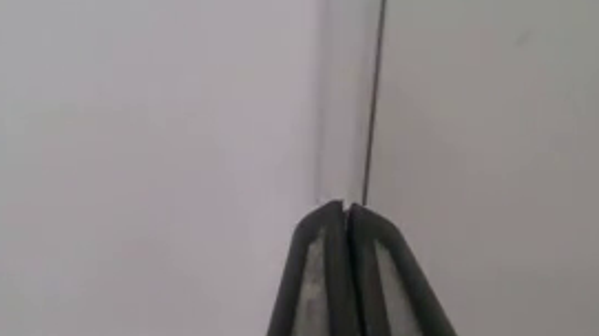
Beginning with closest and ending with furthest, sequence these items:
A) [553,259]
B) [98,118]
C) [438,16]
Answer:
1. [438,16]
2. [553,259]
3. [98,118]

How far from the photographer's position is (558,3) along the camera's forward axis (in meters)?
0.48

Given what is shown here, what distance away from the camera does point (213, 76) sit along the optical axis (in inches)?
33.73

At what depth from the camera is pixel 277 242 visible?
100.2 cm

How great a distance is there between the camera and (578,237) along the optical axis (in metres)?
0.60

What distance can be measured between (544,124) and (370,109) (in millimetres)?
132

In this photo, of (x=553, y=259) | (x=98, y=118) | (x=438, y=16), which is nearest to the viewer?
(x=438, y=16)

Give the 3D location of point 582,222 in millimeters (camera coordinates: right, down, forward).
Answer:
(233, 45, 596)

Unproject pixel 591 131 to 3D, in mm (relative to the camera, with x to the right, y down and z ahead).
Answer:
(215, -26, 542)

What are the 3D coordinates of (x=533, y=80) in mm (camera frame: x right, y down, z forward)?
(162, -59, 513)

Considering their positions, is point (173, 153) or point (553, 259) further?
point (173, 153)

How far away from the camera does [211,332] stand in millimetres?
1113

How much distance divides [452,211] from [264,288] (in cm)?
53.0

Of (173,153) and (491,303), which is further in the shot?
(173,153)

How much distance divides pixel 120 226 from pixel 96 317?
0.19m

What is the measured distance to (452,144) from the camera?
1.775ft

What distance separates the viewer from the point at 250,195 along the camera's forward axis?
96.0 centimetres

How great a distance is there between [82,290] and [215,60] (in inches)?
16.88

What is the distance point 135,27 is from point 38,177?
0.25m

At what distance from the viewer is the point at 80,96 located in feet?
2.84

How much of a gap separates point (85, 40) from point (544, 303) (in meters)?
0.56

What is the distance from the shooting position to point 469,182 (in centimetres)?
56.2
